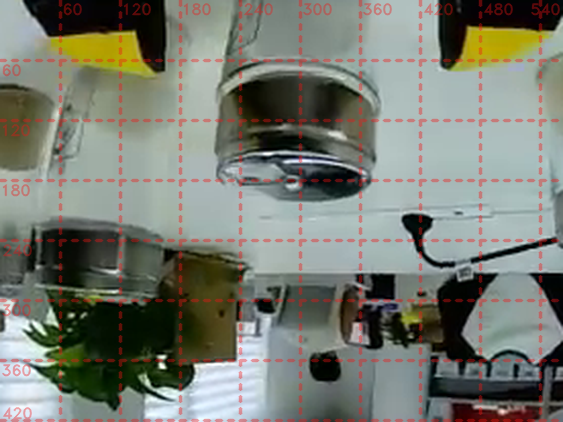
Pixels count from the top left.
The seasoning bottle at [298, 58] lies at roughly 100 mm from the camera.
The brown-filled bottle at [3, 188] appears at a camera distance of 215 mm.
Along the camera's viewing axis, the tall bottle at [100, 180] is 150 mm out.
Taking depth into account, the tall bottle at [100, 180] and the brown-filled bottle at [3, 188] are 117 mm apart.
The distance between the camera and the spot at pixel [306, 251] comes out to 830 mm.
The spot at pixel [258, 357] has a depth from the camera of 4098 mm.
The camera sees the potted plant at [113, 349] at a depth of 762 mm.
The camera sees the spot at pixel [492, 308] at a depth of 1100 mm.
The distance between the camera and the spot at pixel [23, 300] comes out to 1173 mm.
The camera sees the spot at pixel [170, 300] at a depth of 867 mm.
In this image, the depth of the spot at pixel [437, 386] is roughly 4462 mm.
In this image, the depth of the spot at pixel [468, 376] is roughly 4292 mm.
